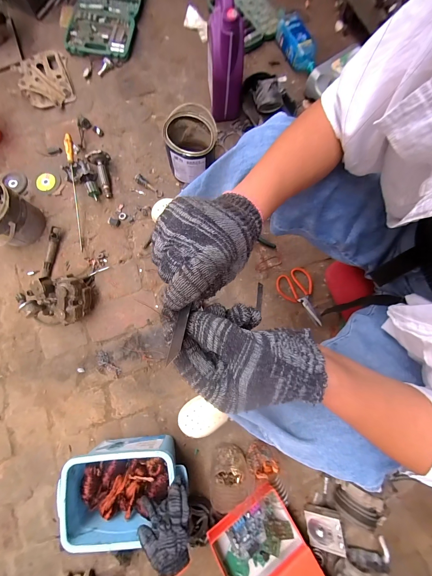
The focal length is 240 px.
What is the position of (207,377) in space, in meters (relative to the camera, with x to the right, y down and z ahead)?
(-0.007, 0.071, 0.191)

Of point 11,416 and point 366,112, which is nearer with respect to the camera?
point 366,112

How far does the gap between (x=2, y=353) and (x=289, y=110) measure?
1250 mm

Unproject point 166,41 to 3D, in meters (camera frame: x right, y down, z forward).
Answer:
(-0.185, -0.919, 0.920)

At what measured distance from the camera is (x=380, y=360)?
350 millimetres

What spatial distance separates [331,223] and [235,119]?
0.667m

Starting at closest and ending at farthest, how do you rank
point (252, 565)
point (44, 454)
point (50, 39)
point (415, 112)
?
point (415, 112)
point (252, 565)
point (44, 454)
point (50, 39)

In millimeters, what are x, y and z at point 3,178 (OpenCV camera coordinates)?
(-711, -364, 808)

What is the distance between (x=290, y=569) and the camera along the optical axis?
2.010 ft

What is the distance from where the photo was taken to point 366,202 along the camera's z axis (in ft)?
1.357

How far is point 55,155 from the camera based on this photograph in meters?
0.844

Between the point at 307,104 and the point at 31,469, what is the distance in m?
1.473

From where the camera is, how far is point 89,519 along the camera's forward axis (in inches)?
22.78

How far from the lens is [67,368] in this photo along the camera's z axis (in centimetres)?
74.1

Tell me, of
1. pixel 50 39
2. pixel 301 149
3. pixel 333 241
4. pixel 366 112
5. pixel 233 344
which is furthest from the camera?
pixel 50 39

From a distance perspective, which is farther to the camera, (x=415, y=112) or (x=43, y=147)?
(x=43, y=147)

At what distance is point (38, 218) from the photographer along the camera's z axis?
777mm

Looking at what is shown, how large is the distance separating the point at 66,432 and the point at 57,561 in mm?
309

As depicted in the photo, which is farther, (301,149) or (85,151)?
(85,151)

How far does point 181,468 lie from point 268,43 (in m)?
1.438

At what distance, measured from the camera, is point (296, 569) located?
2.002 feet

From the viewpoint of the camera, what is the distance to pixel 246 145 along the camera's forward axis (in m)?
0.377

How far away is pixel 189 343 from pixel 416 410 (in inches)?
9.27
